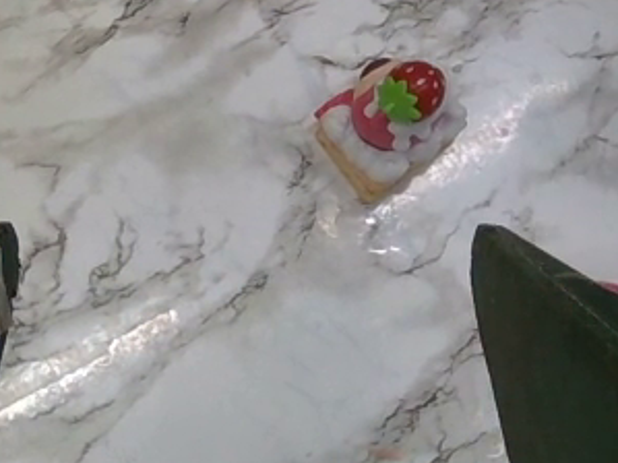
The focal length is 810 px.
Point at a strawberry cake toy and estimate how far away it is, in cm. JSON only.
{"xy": [387, 125], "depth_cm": 29.0}
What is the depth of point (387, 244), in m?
0.330
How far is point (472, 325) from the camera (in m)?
0.322
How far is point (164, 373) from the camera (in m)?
0.311
